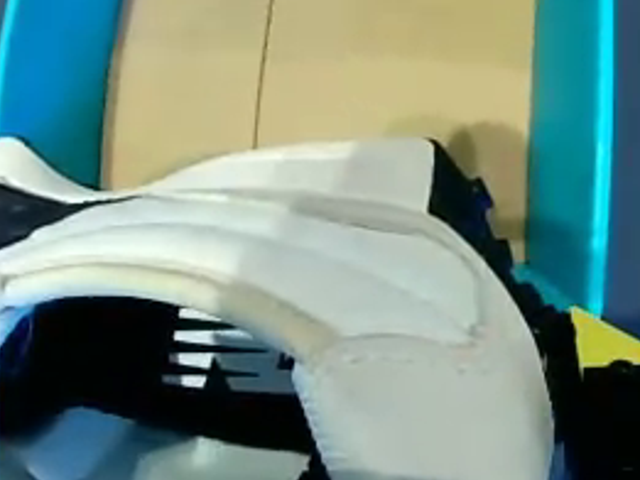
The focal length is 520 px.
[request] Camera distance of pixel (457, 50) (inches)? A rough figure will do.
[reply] 14 in
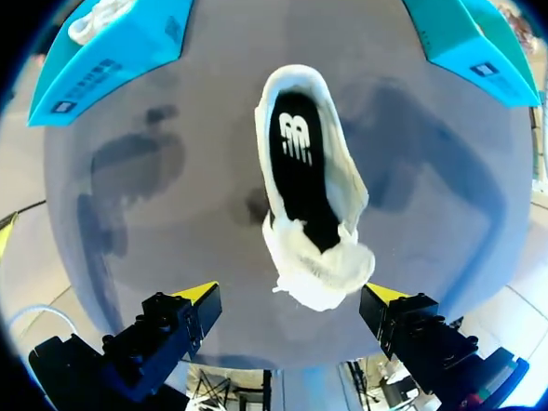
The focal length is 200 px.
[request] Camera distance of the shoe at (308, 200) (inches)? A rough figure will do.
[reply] 9 in
